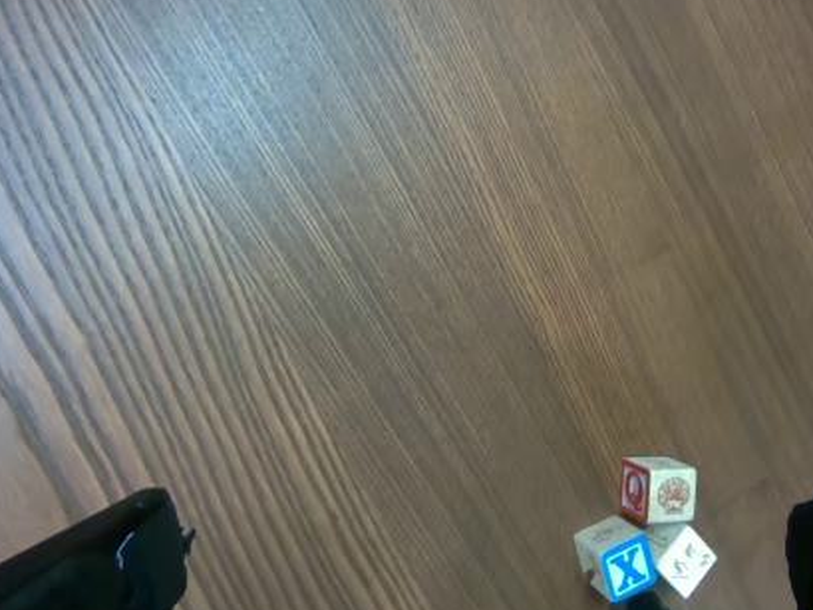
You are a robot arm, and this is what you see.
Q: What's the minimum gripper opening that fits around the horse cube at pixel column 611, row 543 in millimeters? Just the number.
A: 40
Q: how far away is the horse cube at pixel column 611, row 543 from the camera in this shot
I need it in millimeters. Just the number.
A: 344
